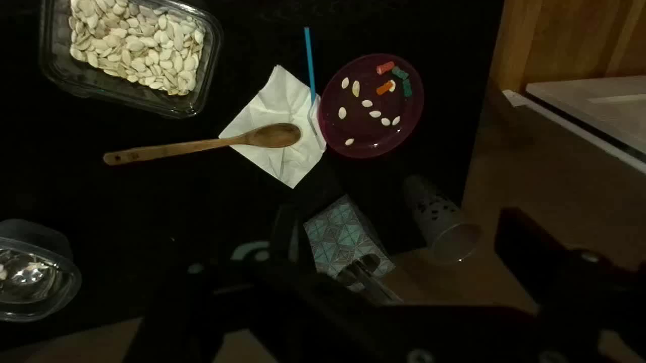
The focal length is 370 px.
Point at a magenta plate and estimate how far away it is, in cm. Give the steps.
Position in the image: (377, 137)
Edge pixels: (330, 146), (411, 66)
Apparent span = sqrt((411 - 330)**2 + (146 - 66)**2) = 114 px
Real span ~ 18.7 cm
Depth = focal length * real span / apparent span = 370 * 18.7 / 114 = 60.7 cm
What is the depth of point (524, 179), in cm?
108.5
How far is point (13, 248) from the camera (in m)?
0.526
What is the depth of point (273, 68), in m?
0.555
